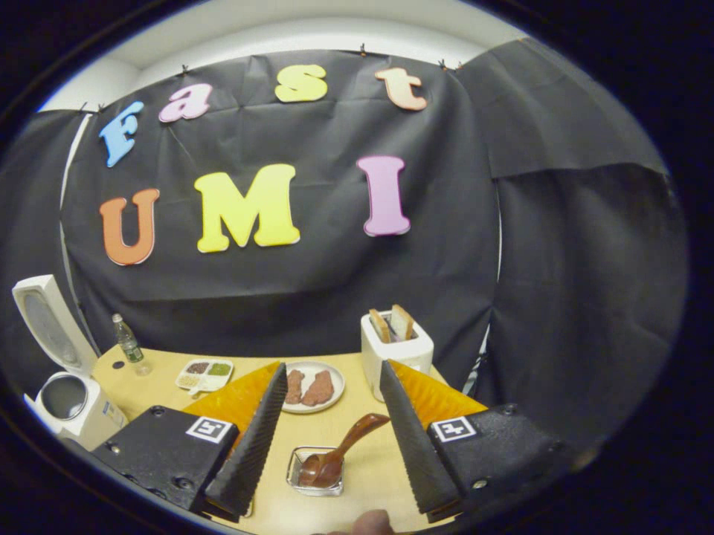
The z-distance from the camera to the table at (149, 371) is 43.5 cm.
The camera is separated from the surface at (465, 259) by 82.5 cm.
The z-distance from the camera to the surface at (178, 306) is 65.2 cm.
